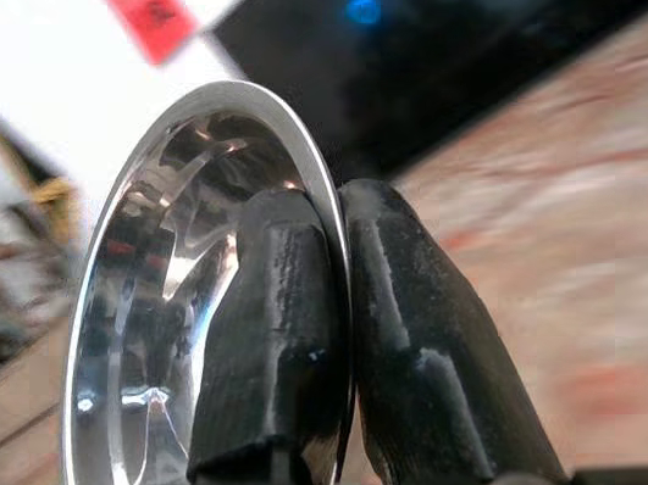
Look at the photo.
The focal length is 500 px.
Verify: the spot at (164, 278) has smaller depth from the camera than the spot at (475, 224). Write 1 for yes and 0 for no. 1
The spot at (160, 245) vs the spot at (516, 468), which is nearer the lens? The spot at (516, 468)
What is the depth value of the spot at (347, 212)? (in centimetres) 8.2 cm
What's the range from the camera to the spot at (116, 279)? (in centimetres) 18.8 cm
